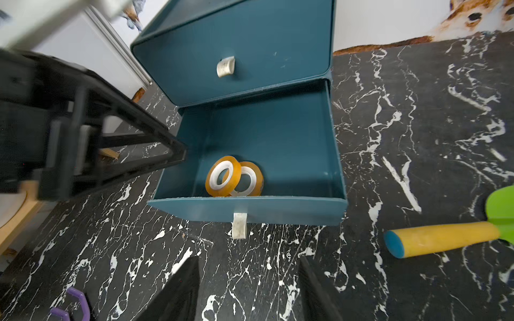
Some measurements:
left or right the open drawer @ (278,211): right
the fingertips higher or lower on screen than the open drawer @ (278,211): lower
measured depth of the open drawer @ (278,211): 15.9 centimeters
